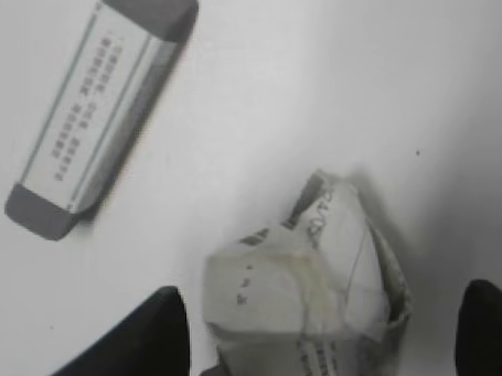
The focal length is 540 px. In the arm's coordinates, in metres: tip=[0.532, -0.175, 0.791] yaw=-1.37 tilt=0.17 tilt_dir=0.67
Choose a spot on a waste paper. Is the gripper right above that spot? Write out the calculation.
Waste paper: at (307, 334)
Spot straight below the gripper: (324, 326)
Error right in the picture ≈ -0.002 m
Error up in the picture ≈ 0.006 m
Picture right, in the arm's axes = (cos(yaw), sin(yaw)) = (cos(-1.37), sin(-1.37)) = (0.199, -0.980)
Picture up, in the arm's axes = (-sin(yaw), cos(yaw)) = (0.980, 0.199)
Move = error right * picture right + error up * picture up = -0.002 * (0.199, -0.980) + 0.006 * (0.980, 0.199) = (0.005, 0.003) m
Target = tip + move = (0.532, -0.175) + (0.005, 0.003) = (0.537, -0.172) m
Distance to move = sqrt(0.005^2 + 0.003^2) = 0.006 m
Lined up (within 0.02 m)? 0.006 < 0.02, so yes
